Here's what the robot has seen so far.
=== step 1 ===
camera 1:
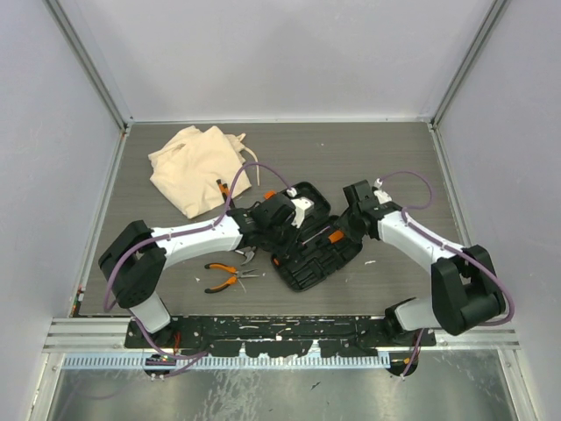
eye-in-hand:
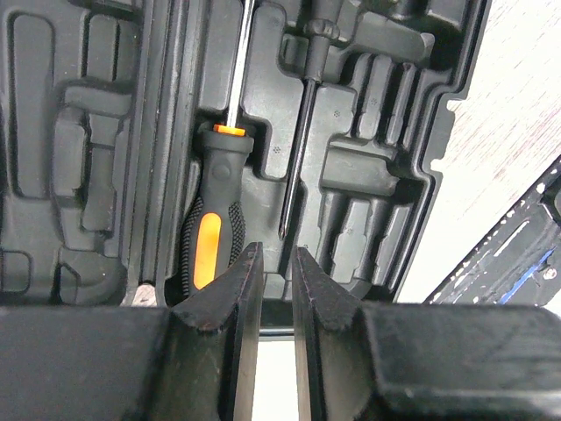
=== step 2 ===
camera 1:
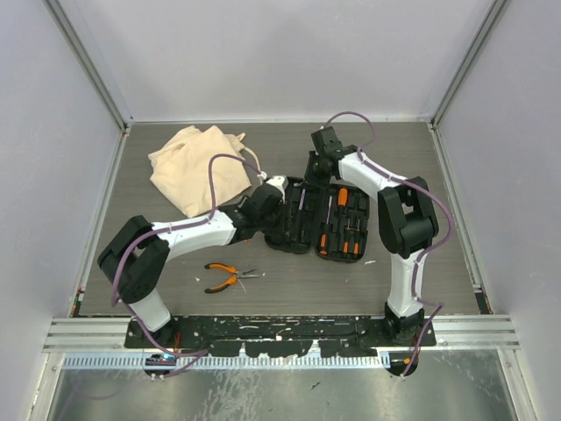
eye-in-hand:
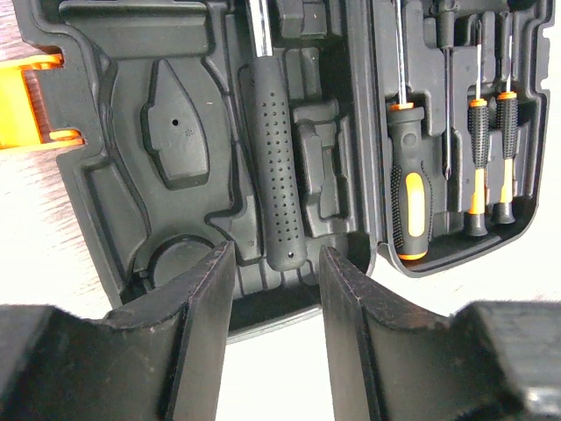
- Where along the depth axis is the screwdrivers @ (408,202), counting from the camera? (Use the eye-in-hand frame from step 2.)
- ~0.206 metres
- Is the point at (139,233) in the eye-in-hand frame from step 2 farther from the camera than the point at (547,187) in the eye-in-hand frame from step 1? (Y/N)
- N
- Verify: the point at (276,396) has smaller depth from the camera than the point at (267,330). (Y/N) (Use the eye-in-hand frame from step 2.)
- N
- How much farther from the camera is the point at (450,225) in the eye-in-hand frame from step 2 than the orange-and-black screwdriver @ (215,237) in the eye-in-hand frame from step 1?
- 0.090 metres
